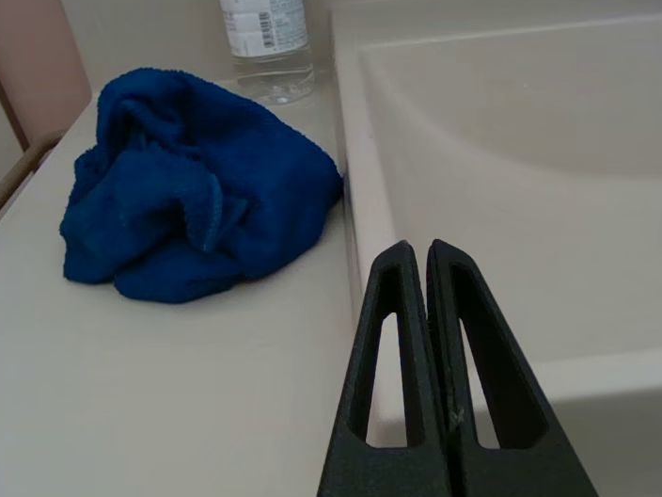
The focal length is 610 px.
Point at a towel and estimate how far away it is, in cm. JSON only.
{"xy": [192, 187], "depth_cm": 26.7}
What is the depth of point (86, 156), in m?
0.336
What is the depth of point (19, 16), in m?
0.536
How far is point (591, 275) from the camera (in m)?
0.395
